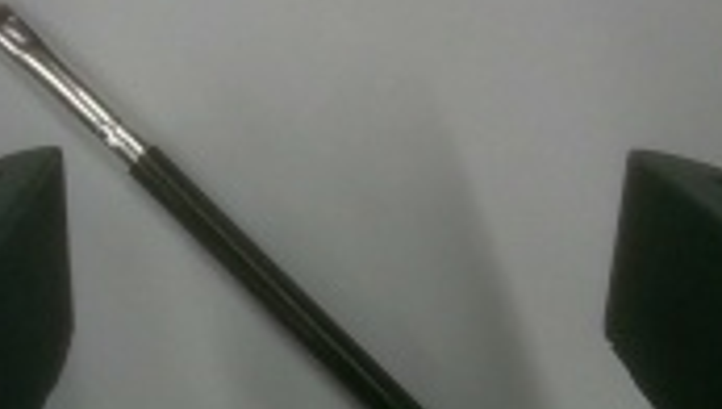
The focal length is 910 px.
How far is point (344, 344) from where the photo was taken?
0.14 metres

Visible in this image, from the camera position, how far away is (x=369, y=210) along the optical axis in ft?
0.47

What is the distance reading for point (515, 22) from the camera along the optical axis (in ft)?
0.48

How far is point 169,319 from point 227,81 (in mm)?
38

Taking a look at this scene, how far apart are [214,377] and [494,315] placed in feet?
0.14

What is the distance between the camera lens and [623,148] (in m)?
0.15

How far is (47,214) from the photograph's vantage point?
8.9 cm

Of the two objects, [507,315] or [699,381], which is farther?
[507,315]

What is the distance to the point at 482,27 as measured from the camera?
5.79 inches

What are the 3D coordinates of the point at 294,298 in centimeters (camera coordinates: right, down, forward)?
(-1.0, 1.4, 13.8)

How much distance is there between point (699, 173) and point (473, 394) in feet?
0.19

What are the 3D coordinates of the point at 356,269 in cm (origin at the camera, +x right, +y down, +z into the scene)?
(-0.1, 1.0, 14.1)

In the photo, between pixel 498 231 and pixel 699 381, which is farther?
pixel 498 231

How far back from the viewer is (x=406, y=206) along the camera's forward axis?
143 millimetres

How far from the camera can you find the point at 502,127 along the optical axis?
14.6 centimetres

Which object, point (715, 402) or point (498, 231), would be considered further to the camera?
point (498, 231)

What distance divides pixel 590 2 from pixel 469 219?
41mm

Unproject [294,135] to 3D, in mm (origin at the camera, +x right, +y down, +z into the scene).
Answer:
(-11, -11, 142)

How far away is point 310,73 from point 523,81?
34mm

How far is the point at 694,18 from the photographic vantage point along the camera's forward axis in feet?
0.49
